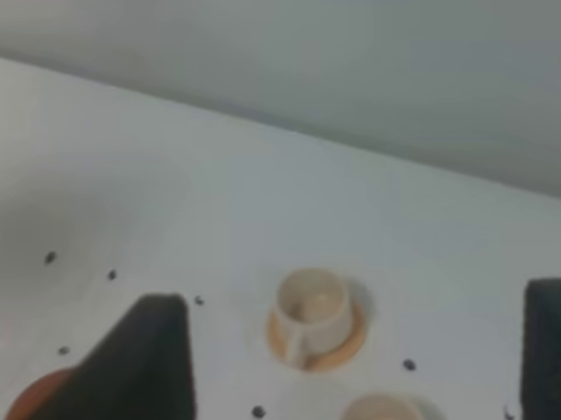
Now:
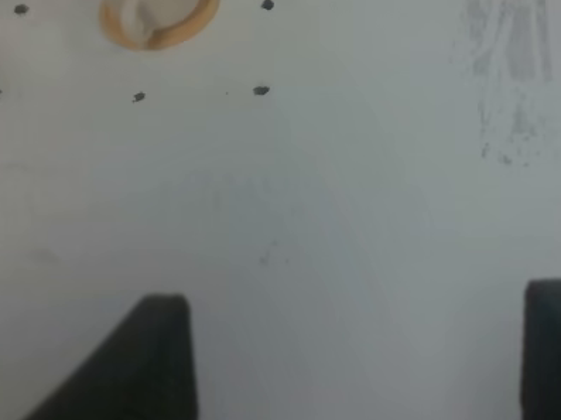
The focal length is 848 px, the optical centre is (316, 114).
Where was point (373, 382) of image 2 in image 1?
out of view
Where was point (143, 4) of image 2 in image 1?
out of view
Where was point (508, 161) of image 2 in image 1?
out of view
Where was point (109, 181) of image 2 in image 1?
out of view
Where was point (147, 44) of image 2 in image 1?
out of view
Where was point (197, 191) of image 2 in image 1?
out of view
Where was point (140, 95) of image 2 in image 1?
out of view
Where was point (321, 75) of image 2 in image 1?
out of view
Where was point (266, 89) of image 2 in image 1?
out of view
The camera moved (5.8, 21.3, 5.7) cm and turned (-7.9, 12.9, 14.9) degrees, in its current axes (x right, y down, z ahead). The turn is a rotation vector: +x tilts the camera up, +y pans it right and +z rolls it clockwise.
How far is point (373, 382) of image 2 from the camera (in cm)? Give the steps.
In image 1: out of view, so can't triangulate
Depth: about 37.2 cm
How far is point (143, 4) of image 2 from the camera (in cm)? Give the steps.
In image 1: out of view, so can't triangulate
Depth: about 49.2 cm
